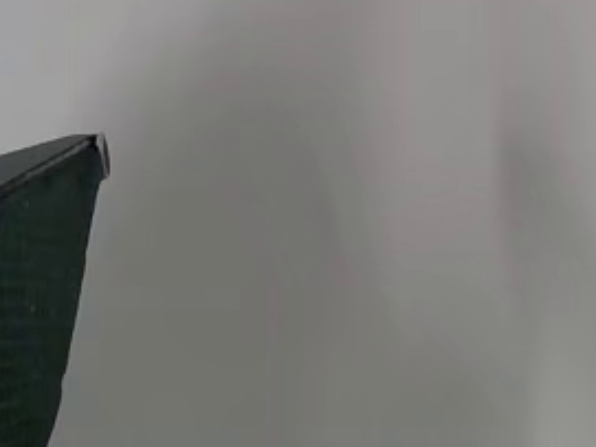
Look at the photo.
Is pixel (45, 263) less than 4.1 centimetres from the camera? Answer: No
For this image, determine the depth of pixel (363, 49). Tell me briefly. Answer: It's 19.3 centimetres away.
How far does pixel (473, 146) lie from the point of view of this shot? Tell me briefly. Answer: The camera is 17.5 centimetres from pixel (473, 146).
What's the distance from my viewpoint to pixel (42, 260)? Tell me briefly. Answer: I'd say 8.7 centimetres.
What distance is pixel (322, 252) from the camera at? Tell me briefly. Answer: It's 16.1 centimetres away.
